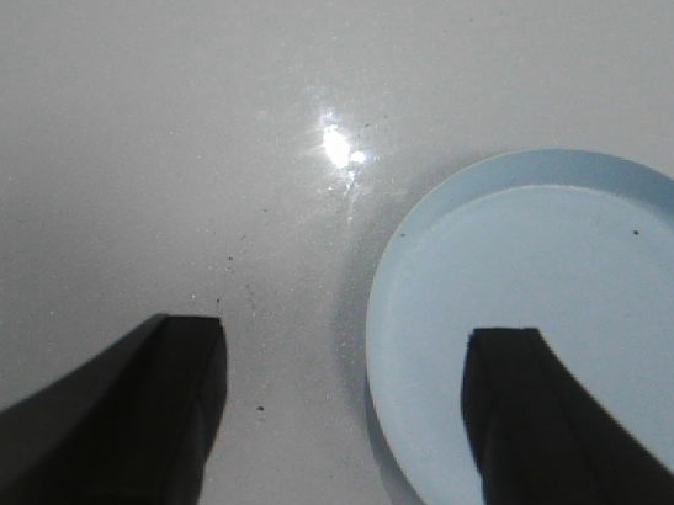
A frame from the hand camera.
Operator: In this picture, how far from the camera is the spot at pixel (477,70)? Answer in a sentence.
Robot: I'd estimate 327 mm.
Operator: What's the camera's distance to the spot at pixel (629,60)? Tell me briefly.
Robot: Roughly 328 mm.
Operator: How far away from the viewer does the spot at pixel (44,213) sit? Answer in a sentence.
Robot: That's 299 mm.
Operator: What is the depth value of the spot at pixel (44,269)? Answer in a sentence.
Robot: It's 289 mm away.
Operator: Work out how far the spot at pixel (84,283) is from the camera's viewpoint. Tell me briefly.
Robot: About 286 mm from the camera.
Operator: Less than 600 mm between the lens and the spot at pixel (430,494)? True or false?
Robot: true
